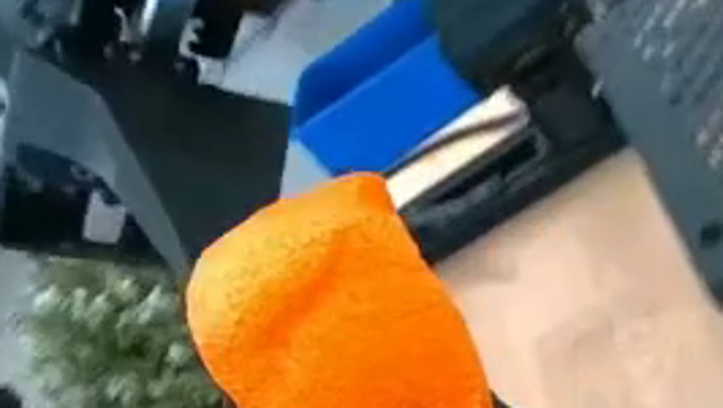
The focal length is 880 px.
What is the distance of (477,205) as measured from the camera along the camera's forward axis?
0.65m

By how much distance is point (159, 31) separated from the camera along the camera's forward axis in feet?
0.61

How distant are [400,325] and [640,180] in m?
0.53

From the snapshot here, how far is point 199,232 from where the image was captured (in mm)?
137

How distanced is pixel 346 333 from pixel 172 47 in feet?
0.39

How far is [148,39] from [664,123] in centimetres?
24.8

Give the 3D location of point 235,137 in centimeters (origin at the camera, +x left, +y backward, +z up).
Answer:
(2.5, -17.3, 1.3)

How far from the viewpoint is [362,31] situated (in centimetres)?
257.5

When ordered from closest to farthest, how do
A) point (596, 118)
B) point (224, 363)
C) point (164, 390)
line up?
1. point (224, 363)
2. point (164, 390)
3. point (596, 118)

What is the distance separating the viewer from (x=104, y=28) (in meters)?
0.19

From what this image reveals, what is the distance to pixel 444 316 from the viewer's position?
90mm

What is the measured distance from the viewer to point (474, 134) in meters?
0.77

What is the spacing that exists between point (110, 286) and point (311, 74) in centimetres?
214.9

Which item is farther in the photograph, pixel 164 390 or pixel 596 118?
pixel 596 118

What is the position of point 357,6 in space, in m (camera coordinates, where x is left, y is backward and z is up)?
(0.026, -3.118, 0.678)

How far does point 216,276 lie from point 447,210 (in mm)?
577

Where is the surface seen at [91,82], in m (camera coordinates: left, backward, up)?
(0.053, -0.167, 0.023)

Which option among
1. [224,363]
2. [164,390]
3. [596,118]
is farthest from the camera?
[596,118]

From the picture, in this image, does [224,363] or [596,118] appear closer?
[224,363]

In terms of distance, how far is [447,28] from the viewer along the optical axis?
57.5cm

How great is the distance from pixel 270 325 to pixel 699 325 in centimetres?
42.7

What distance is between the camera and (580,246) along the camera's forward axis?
22.72 inches
